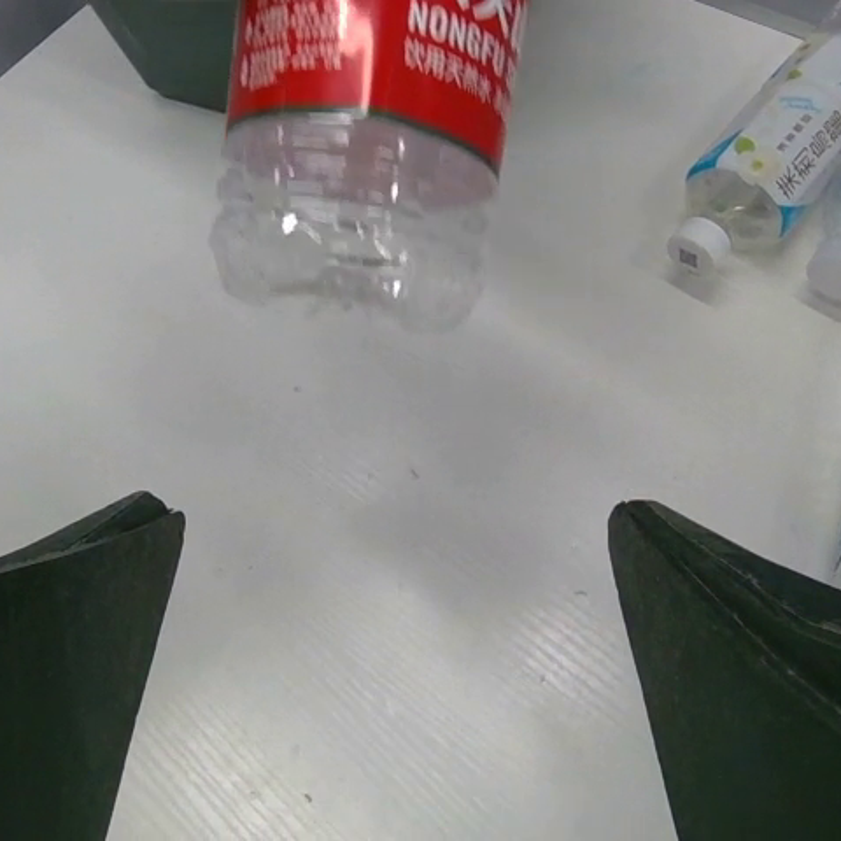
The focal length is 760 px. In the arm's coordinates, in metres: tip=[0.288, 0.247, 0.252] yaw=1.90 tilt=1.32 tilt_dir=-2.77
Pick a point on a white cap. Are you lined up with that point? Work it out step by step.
White cap: pixel (701, 240)
Spot straight below the gripper: (482, 670)
Offset right in the picture ≈ 0.129 m
Offset up in the picture ≈ 0.210 m
Picture right, in the arm's axes = (cos(yaw), sin(yaw)) = (cos(1.90), sin(1.90)) = (-0.323, 0.946)
Picture up, in the arm's axes = (-sin(yaw), cos(yaw)) = (-0.946, -0.323)
Move = offset right × picture right + offset up × picture up = 0.129 × (-0.323, 0.946) + 0.210 × (-0.946, -0.323) = (-0.240, 0.054) m
Goal = tip + move = (0.288, 0.247) + (-0.240, 0.054) = (0.048, 0.301) m
Distance to move = √((-0.240)² + 0.054²) = 0.246 m
Lined up (within 0.02 m)? 0.246 ≥ 0.02, so no
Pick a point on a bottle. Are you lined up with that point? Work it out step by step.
Bottle: pixel (757, 179)
Spot straight below the gripper: (482, 670)
Offset right in the picture ≈ 0.158 m
Offset up in the picture ≈ 0.233 m
Picture right, in the arm's axes = (cos(yaw), sin(yaw)) = (cos(1.90), sin(1.90)) = (-0.323, 0.946)
Picture up, in the arm's axes = (-sin(yaw), cos(yaw)) = (-0.946, -0.323)
Move = offset right × picture right + offset up × picture up = 0.158 × (-0.323, 0.946) + 0.233 × (-0.946, -0.323) = (-0.271, 0.074) m
Goal = tip + move = (0.288, 0.247) + (-0.271, 0.074) = (0.017, 0.321) m
Distance to move = √((-0.271)² + 0.074²) = 0.281 m
Lined up (within 0.02 m)? 0.281 ≥ 0.02, so no
